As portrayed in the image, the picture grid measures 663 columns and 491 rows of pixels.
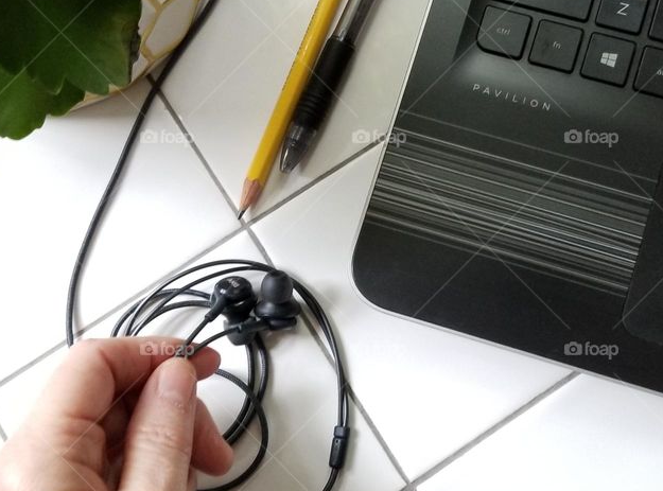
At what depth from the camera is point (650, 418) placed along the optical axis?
465mm

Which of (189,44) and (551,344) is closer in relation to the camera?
(551,344)

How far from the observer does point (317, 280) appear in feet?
1.60

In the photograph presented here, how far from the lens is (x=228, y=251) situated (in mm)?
495

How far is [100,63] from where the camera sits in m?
0.30

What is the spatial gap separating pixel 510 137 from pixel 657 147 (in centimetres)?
8

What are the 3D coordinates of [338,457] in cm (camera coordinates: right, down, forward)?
(0, 12, 47)

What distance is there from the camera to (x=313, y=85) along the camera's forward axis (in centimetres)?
48

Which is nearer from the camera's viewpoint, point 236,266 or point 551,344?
point 551,344

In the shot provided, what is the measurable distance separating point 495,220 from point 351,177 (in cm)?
11

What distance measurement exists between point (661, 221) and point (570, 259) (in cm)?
5

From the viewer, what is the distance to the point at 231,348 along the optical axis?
1.60ft

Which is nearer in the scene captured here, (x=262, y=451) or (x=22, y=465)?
(x=22, y=465)

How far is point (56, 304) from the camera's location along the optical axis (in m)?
0.49

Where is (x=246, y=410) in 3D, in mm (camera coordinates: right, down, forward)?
(-50, 97, 475)

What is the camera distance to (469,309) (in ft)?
1.37

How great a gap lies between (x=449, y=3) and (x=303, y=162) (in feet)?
0.45

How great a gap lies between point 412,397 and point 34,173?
0.27m

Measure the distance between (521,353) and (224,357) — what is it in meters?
0.18

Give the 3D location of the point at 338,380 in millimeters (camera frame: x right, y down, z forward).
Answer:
(5, 79, 475)

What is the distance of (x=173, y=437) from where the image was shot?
397 mm
